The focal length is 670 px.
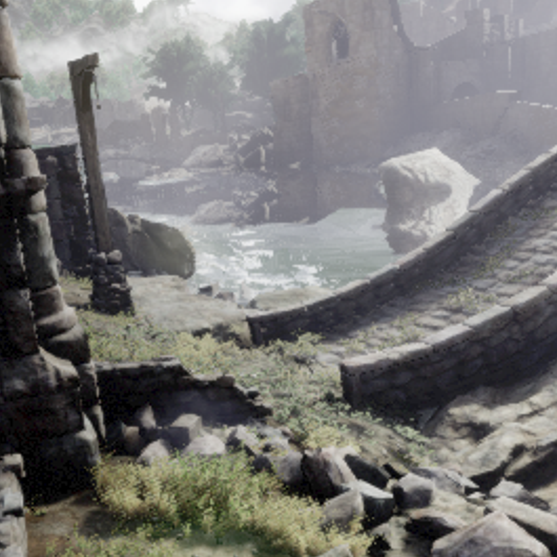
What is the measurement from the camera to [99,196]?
41.9 ft

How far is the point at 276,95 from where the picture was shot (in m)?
56.3

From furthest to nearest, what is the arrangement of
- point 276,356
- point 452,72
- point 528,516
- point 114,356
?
point 452,72
point 276,356
point 114,356
point 528,516

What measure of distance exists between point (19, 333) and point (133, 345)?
15.2 ft

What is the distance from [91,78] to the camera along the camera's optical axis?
1186 centimetres

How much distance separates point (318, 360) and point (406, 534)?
634cm

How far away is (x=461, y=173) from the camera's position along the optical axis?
36.8 metres

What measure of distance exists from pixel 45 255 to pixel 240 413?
2.95m

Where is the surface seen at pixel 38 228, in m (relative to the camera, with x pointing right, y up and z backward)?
(-2.37, 0.48, -6.37)

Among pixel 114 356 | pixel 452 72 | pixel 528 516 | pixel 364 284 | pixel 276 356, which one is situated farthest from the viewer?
pixel 452 72

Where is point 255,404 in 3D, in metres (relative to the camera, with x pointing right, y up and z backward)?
(-0.31, -1.51, -7.91)

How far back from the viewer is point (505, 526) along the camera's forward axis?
5.69 meters

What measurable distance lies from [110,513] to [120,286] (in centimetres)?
788

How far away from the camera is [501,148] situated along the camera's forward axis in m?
41.8

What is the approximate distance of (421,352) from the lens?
1012cm

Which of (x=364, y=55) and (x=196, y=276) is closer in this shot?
(x=196, y=276)

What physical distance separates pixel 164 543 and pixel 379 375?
5.47 m

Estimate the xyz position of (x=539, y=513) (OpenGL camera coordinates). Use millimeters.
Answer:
(2273, -2122, -6226)

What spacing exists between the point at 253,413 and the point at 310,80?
4728cm

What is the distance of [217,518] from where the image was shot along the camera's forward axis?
5701 millimetres

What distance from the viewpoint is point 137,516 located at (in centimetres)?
551

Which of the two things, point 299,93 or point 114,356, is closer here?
point 114,356

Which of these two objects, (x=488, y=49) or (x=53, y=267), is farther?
(x=488, y=49)
